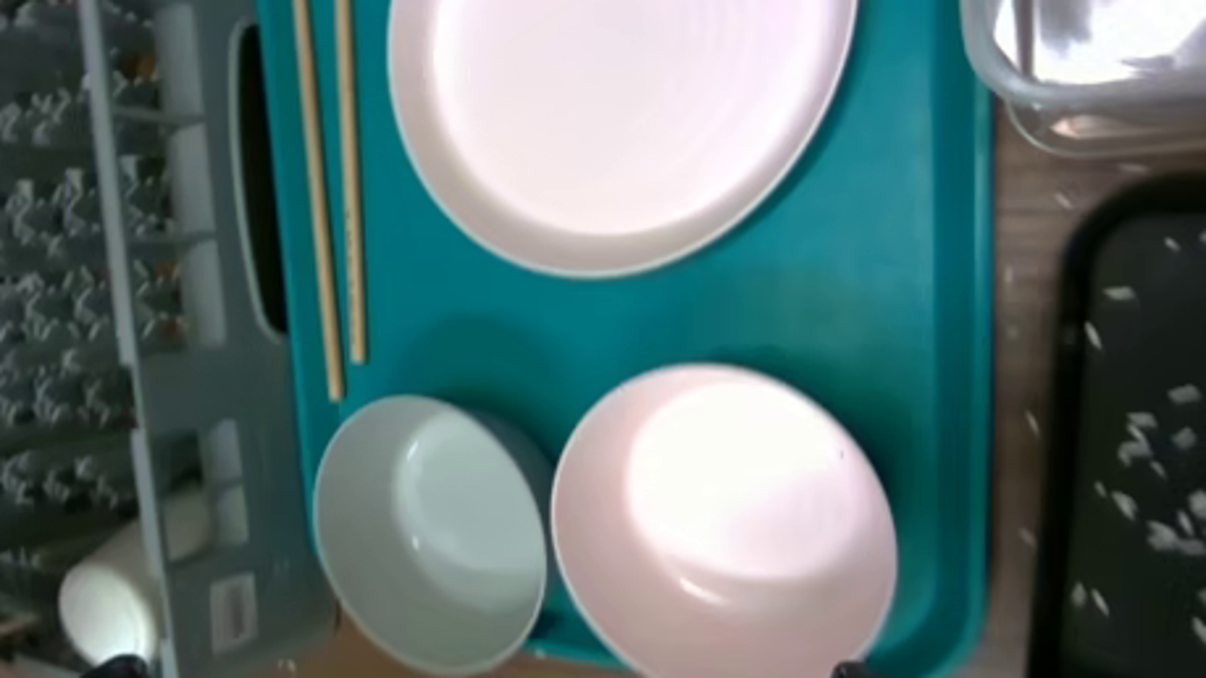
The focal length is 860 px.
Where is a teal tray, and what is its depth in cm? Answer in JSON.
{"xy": [839, 295], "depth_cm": 30.3}
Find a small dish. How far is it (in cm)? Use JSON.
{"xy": [616, 53], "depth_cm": 33.1}
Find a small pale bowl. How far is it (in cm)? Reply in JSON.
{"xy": [721, 519], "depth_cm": 33.5}
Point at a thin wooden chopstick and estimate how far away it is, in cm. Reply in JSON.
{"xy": [329, 293], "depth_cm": 42.2}
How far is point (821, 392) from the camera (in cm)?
31.1
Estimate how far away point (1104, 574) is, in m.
0.27
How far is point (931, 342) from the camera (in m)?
0.29
